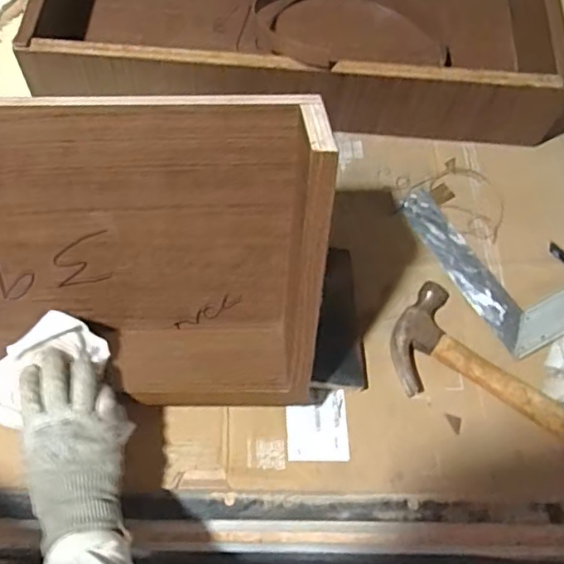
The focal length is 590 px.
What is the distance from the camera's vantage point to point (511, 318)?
725mm

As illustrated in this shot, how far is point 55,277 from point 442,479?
1.535 ft

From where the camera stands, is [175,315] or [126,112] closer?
[126,112]

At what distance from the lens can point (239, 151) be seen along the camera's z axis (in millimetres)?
529

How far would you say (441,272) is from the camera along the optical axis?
75.2 cm

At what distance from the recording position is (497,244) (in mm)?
773

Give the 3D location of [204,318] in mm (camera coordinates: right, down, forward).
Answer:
(-89, 41, 660)

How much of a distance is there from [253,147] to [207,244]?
0.119 metres

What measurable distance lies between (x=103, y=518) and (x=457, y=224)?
550 millimetres

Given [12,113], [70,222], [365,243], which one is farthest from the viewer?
[365,243]

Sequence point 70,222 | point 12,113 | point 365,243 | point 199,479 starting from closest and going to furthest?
point 12,113
point 70,222
point 199,479
point 365,243

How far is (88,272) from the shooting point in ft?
1.988

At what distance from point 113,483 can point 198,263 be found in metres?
0.232

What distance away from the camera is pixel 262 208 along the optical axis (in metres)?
0.571

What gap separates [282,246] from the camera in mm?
602

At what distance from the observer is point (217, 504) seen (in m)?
0.632

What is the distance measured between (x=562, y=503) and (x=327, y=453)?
0.252m

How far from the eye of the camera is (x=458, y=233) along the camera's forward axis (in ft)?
2.556

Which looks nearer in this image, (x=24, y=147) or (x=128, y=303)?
(x=24, y=147)

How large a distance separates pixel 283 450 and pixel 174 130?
358 mm

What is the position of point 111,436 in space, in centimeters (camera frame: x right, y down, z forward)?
(-16.2, 14.6, 54.0)

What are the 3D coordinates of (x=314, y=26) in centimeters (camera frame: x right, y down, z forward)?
(4.6, -38.7, 90.0)

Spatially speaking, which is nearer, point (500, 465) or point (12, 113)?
point (12, 113)
